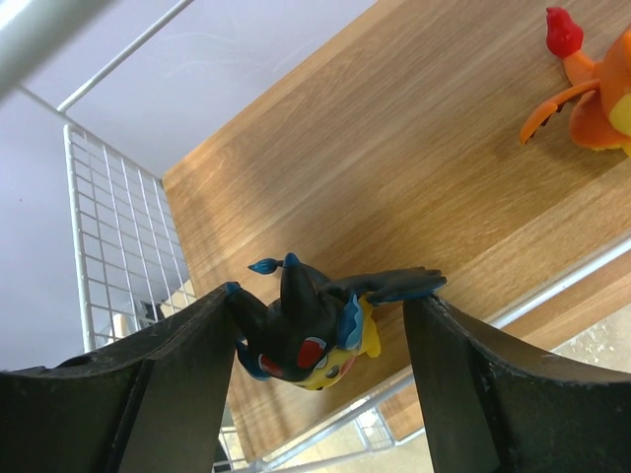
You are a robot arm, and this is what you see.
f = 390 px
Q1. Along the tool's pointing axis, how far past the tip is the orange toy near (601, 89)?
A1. 3.4 cm along the approach axis.

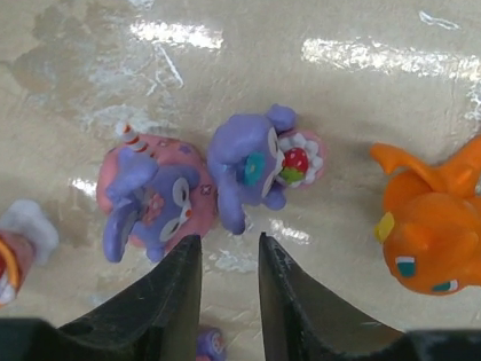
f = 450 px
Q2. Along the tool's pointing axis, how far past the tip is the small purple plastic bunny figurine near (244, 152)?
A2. 1.6 cm along the approach axis.

